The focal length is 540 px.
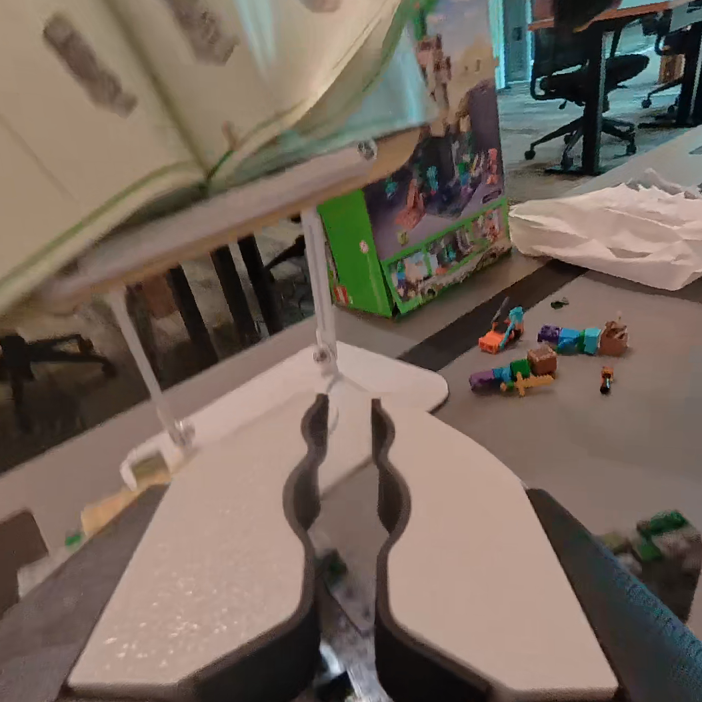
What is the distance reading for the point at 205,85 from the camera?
310mm

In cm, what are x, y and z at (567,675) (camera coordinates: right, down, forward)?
(2.6, 4.0, 5.9)

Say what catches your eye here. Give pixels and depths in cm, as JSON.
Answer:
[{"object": "white stand", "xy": [372, 379], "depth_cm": 44.6}, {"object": "open instruction booklet", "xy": [5, 25], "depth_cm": 25.5}]

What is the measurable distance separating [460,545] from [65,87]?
26.6 cm

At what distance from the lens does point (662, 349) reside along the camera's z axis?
405mm

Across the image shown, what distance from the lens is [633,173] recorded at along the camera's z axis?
0.824 m

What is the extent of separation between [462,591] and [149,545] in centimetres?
4.7

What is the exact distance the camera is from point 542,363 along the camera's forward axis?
15.68 inches

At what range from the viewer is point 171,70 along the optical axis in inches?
12.03

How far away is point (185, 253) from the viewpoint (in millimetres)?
312

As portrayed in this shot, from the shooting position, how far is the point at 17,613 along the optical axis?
2.58 inches

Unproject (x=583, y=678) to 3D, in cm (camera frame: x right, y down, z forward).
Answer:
(2.8, 4.0, 5.8)

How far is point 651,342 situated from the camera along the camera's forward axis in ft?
1.365

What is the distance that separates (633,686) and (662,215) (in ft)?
1.731

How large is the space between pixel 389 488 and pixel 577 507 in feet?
0.772
